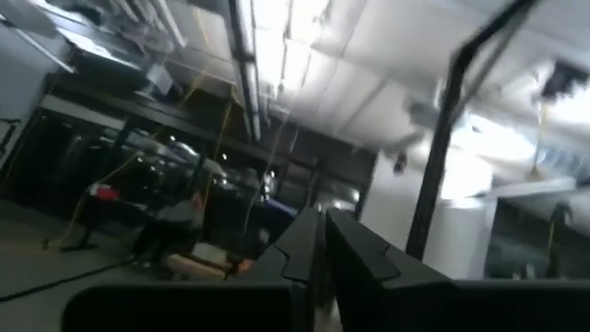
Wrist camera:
Please estimate how far the spot at (x=102, y=107) lies from the ceiling located at (x=361, y=112). 3.4 metres
From where this photo was taken, how far away is the ceiling located at (x=361, y=112)? 3.5 metres
Hey, which is nearer the camera, the spot at (x=102, y=107) or the spot at (x=272, y=81)? The spot at (x=272, y=81)
